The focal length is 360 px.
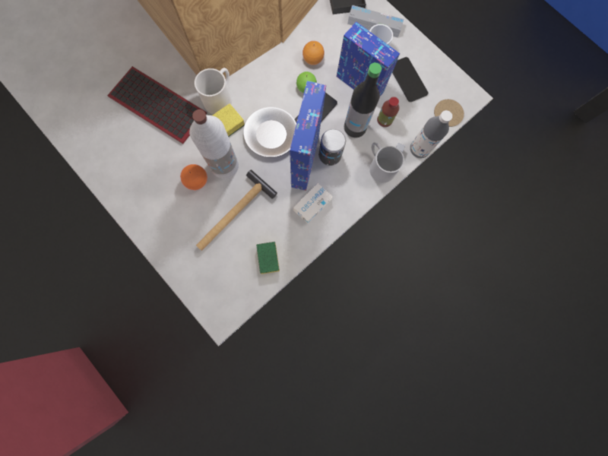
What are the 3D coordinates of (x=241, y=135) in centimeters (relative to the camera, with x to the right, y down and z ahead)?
(-20.2, -29.8, 115.8)

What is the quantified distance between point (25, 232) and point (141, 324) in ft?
2.34

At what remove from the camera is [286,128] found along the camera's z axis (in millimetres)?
1160

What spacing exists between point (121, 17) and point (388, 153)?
1029 mm

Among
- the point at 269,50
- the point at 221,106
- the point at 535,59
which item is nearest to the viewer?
the point at 221,106

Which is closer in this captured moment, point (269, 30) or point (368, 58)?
point (368, 58)

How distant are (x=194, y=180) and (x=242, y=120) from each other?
249 millimetres

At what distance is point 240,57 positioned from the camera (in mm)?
1158

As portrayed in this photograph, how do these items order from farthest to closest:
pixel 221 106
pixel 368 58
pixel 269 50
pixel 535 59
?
1. pixel 535 59
2. pixel 269 50
3. pixel 221 106
4. pixel 368 58

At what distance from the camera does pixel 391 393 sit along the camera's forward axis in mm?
1576

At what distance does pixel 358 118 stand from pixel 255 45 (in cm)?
42.8

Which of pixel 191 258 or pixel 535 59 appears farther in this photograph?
pixel 535 59

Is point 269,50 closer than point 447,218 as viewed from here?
Yes

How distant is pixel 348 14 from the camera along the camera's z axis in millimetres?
1262

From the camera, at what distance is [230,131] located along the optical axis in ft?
3.72

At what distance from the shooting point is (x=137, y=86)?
1.17 m

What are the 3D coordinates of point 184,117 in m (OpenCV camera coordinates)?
(-0.384, -0.355, 1.152)

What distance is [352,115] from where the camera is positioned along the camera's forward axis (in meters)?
1.05

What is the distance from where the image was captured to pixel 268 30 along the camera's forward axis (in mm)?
1140

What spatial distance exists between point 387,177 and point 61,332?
5.093 ft

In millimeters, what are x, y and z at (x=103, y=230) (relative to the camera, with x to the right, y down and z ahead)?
(-945, 13, 1692)

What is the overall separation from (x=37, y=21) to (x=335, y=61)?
1027mm

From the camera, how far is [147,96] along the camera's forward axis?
116.3cm
